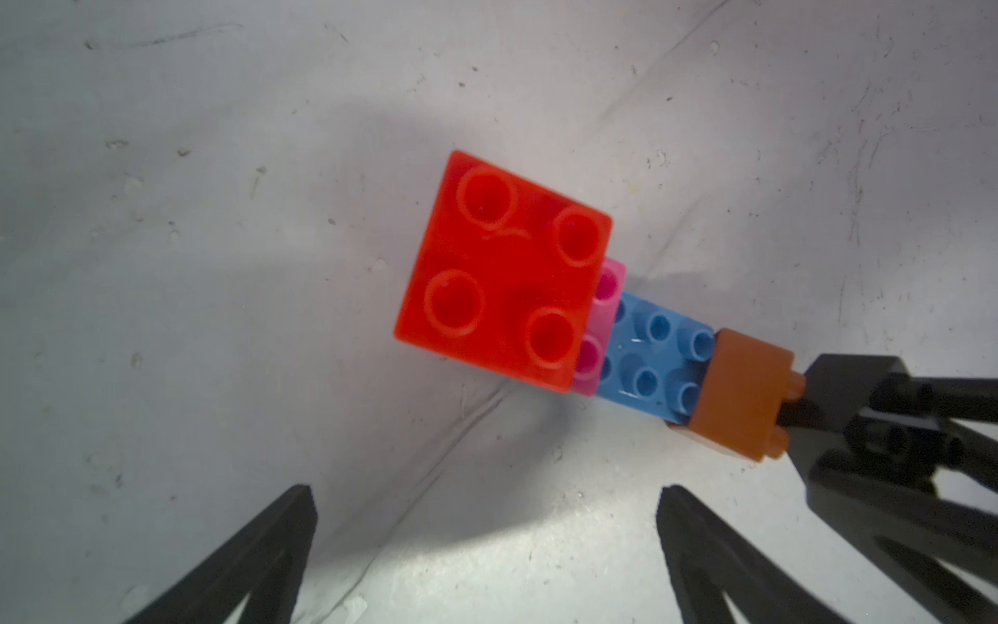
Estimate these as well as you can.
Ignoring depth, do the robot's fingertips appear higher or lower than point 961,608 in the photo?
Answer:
higher
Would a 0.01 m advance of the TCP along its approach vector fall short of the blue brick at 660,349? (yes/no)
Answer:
yes
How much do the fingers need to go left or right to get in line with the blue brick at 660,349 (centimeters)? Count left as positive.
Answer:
-5.2
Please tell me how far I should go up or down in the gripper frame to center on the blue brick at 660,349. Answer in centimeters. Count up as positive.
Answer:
2.9
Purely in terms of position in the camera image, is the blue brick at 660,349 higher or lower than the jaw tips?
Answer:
higher
